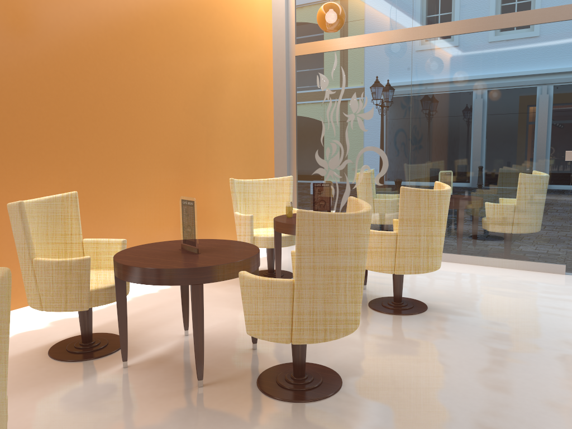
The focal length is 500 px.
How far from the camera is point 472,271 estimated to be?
205 inches

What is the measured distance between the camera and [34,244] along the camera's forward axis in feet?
10.7

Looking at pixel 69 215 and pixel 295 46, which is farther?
pixel 295 46

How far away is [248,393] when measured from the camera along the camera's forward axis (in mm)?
2646

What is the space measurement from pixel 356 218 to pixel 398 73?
3850 mm

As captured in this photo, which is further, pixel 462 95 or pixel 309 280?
pixel 462 95

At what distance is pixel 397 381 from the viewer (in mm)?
2759

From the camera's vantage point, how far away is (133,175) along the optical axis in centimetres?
468

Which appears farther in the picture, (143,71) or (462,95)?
(462,95)

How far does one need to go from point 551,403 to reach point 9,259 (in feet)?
12.1

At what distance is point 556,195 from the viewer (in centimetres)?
500

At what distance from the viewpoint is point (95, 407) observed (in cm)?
252

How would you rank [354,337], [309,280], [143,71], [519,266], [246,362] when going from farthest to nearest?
1. [519,266]
2. [143,71]
3. [354,337]
4. [246,362]
5. [309,280]

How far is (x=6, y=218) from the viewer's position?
3.71 meters

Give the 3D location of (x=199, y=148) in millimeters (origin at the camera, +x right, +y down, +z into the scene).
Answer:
(-946, -720, 5430)

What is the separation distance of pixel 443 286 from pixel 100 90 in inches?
141

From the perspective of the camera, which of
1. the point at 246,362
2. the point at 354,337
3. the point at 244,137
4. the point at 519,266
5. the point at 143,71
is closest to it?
the point at 246,362

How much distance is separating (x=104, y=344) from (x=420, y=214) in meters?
2.38

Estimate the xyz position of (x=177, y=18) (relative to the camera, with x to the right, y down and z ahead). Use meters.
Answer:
(-1.10, -2.00, 5.04)

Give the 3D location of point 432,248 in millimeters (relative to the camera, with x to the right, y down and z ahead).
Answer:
(1101, 259, 3733)

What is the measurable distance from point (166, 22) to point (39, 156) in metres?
1.92

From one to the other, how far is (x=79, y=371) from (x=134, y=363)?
317 millimetres

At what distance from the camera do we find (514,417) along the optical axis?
93.6 inches
